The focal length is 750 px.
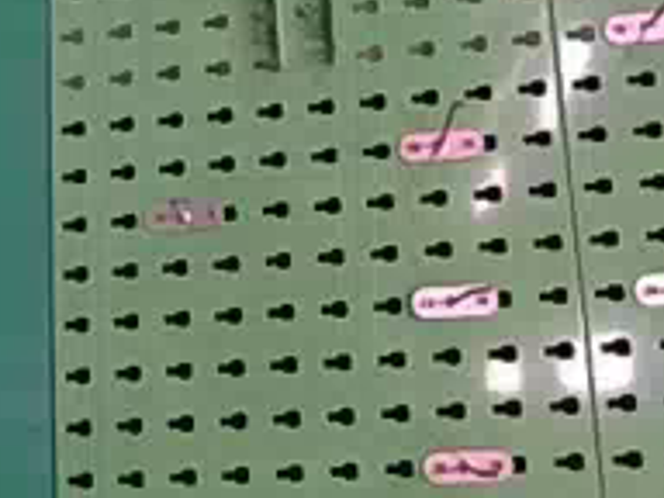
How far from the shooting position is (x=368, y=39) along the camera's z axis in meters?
0.744

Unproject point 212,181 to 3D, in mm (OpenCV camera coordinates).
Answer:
(-116, -64, 716)

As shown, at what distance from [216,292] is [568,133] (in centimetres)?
35.5

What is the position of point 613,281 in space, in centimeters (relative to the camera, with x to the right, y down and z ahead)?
(24.6, 3.1, 69.7)

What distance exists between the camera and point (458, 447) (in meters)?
0.666

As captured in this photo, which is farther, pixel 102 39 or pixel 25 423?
pixel 102 39

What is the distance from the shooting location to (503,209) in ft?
2.335

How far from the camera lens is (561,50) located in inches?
29.22

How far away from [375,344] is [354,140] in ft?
0.636

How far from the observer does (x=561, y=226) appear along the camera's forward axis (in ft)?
2.326

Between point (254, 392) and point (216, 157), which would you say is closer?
point (254, 392)

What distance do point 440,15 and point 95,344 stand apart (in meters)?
0.454

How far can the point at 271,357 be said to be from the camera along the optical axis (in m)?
0.680

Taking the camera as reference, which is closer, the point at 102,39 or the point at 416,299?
the point at 416,299

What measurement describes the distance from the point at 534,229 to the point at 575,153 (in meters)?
0.080

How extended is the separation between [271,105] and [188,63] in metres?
0.094

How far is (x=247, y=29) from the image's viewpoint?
747mm

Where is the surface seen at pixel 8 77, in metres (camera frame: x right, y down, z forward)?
(-0.329, -0.175, 0.738)

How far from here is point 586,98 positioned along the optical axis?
0.733 meters

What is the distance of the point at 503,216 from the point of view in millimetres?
711

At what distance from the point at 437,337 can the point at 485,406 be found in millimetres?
74
